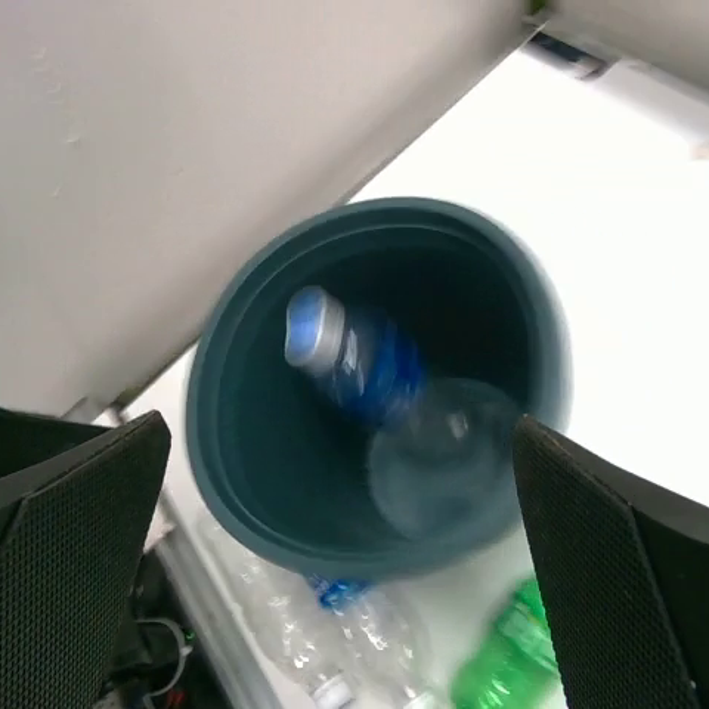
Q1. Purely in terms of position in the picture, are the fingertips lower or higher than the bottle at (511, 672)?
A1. In the picture, the fingertips appear higher than the bottle at (511, 672).

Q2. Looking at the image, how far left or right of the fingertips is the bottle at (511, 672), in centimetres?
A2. The left/right gap between the gripper fingers and the bottle at (511, 672) measures 11.3 cm to the right.

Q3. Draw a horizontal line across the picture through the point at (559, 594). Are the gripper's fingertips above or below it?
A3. In the picture, the gripper's fingertips are above the point at (559, 594).

